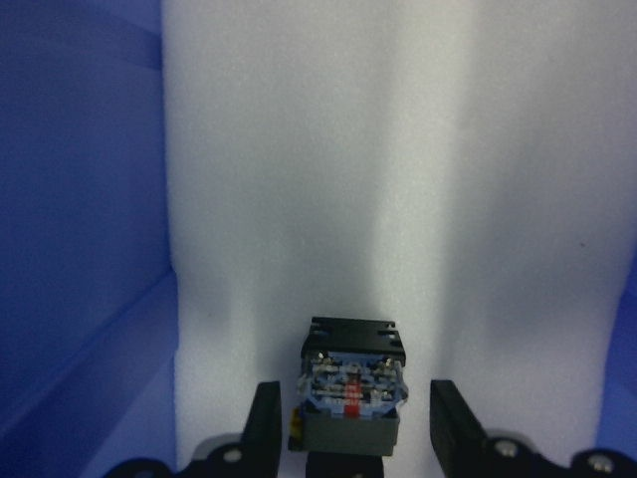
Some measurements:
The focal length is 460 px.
1. How far off is point <218, 43> from whoever took this picture?
(A) 7.6 centimeters
(B) 3.6 centimeters
(C) 15.9 centimeters
(C)
2. Pick the farther one: point <254, 157> or point <118, 311>.
(A) point <254, 157>
(B) point <118, 311>
(A)
3. Depth difference? point <280, 100> vs. point <9, 181>.
(A) 4.6 centimeters
(B) 17.7 centimeters
(C) 11.3 centimeters
(D) 7.2 centimeters
(D)
